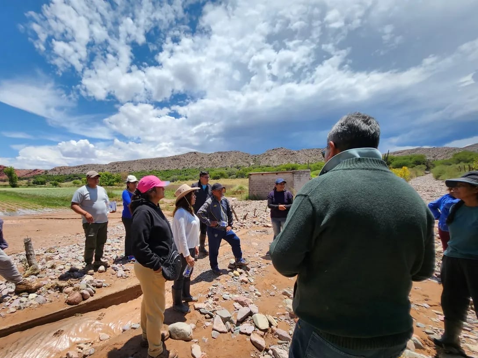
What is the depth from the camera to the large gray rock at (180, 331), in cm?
298.4
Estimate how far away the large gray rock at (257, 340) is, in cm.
278.9
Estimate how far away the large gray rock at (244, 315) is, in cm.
329.0
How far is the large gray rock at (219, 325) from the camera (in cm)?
313.5
